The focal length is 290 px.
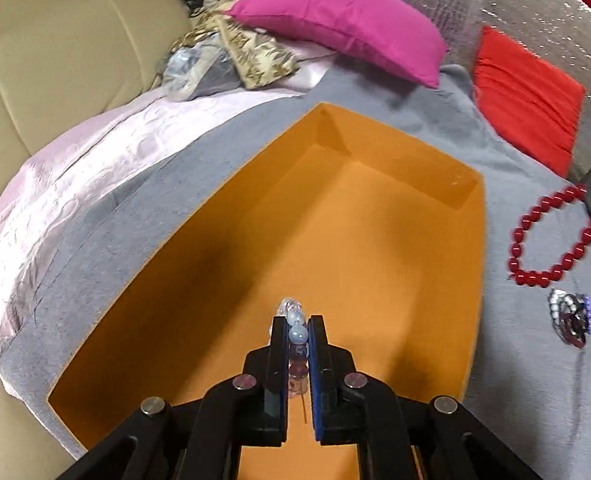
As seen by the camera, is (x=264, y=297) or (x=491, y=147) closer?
(x=264, y=297)

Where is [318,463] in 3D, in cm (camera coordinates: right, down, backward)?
(1.5, 14.1, -14.6)

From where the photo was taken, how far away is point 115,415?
14.2 centimetres

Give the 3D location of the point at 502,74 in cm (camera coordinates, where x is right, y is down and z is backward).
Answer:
(60.1, -49.0, -59.3)

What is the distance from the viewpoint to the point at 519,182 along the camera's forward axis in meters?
0.416

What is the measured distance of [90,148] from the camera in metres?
0.325

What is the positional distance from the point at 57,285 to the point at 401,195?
0.364 m

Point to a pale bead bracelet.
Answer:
(295, 328)

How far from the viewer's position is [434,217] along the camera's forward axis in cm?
29.8

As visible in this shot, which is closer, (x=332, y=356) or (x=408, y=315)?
(x=332, y=356)

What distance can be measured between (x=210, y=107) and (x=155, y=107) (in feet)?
0.308

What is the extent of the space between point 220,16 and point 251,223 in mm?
482

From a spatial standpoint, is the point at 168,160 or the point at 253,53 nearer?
the point at 168,160

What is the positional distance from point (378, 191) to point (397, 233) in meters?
0.058

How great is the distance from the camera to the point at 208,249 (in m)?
0.220

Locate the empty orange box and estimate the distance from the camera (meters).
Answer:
(478, 207), 0.246 meters

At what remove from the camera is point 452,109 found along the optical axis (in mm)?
462

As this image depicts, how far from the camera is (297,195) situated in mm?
285

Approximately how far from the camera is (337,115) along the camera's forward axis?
30.7cm
